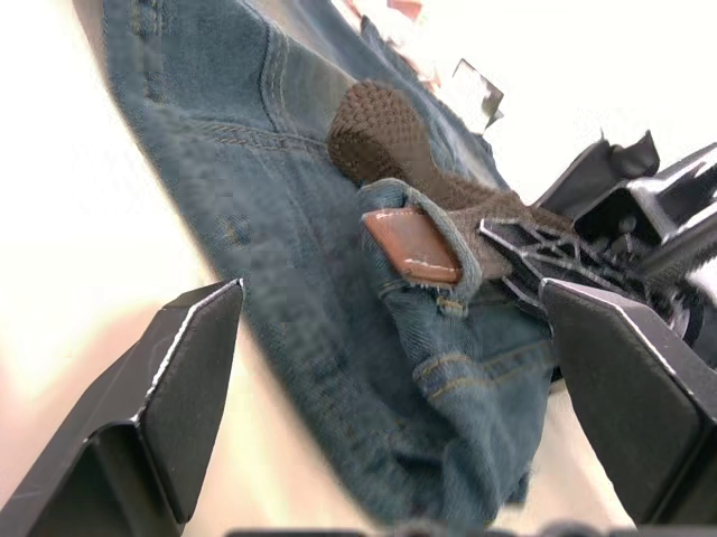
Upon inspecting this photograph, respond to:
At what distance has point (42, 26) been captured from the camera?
125 millimetres

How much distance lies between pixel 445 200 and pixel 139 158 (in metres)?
0.127

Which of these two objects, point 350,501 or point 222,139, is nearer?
point 350,501

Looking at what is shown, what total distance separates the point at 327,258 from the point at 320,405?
5.5cm

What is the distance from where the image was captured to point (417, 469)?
4.95 inches

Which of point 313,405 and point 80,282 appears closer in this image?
point 80,282

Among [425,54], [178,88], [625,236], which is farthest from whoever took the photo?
[425,54]

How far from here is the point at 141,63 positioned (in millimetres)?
141

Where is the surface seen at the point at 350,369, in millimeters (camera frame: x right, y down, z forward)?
(-2, 30, 133)

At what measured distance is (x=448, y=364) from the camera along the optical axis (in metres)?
0.132

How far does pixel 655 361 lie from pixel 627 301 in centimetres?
1.8

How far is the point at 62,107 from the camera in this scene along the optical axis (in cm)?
11.4

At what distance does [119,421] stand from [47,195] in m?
0.067

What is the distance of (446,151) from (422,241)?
0.907ft

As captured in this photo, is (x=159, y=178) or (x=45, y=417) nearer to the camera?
(x=45, y=417)

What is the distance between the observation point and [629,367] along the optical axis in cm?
7.1

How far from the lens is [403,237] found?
144mm

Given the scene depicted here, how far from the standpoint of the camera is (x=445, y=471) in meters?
0.124

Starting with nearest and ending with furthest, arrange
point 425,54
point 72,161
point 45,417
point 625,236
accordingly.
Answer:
point 45,417 < point 72,161 < point 625,236 < point 425,54

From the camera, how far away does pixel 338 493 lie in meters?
0.109

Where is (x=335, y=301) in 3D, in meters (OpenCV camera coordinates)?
(-0.007, 0.011, 0.145)

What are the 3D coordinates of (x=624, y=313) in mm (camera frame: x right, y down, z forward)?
(46, 8, 76)

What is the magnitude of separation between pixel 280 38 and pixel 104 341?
170 millimetres
